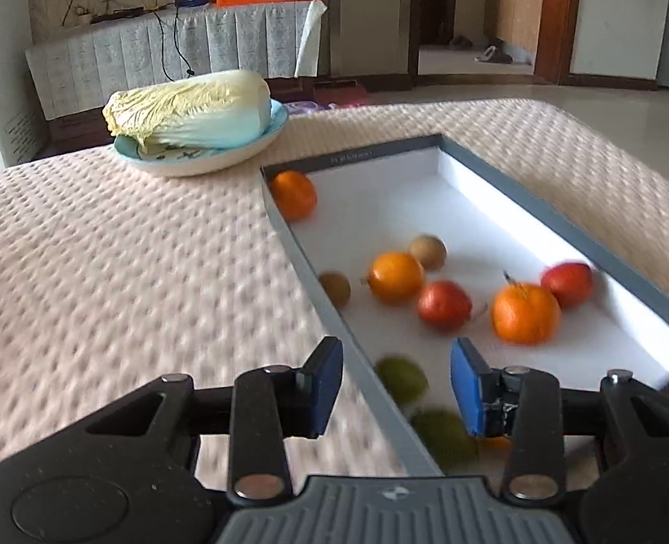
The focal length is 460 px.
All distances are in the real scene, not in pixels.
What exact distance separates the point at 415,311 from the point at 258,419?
0.682 feet

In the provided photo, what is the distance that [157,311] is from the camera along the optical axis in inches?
11.64

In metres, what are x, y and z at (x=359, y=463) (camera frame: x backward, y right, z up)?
(-0.205, 0.010, -0.090)

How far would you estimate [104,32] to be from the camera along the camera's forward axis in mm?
1421

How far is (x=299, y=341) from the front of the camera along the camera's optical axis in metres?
0.271

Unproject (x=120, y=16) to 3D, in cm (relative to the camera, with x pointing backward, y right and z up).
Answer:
(-163.5, -97.1, 106.5)

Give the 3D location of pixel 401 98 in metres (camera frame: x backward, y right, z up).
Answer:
(-2.086, 0.307, 0.824)

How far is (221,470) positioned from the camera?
0.671 ft

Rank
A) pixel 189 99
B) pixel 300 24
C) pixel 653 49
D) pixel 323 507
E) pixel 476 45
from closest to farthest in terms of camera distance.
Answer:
pixel 323 507 → pixel 189 99 → pixel 300 24 → pixel 653 49 → pixel 476 45

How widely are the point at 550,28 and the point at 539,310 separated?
2686 mm

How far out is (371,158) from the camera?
1.288ft

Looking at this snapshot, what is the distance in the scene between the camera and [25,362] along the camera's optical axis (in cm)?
25.7

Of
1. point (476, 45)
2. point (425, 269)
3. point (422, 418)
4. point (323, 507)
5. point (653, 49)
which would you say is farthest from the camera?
point (476, 45)

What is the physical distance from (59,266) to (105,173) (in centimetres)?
17.0

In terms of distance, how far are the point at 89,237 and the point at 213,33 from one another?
4.715 ft

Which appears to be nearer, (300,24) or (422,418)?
(422,418)

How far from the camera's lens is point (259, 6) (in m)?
1.475

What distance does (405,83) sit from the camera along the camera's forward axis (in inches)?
84.99

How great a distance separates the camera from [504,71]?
2514 millimetres

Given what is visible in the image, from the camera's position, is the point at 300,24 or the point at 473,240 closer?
the point at 473,240

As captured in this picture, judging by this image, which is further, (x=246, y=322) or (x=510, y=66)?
(x=510, y=66)

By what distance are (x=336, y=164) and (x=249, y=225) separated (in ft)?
0.292

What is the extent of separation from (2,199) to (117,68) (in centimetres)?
135.2
